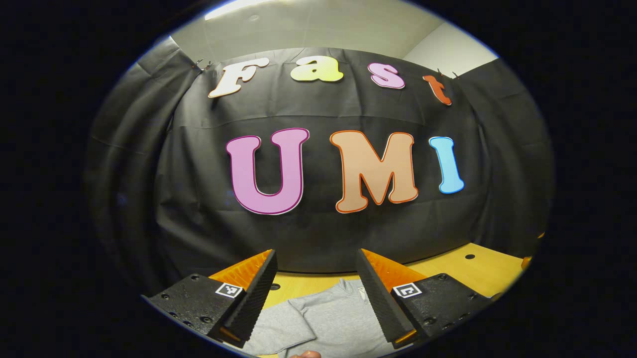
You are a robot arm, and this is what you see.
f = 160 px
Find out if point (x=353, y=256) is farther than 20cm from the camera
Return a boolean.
true

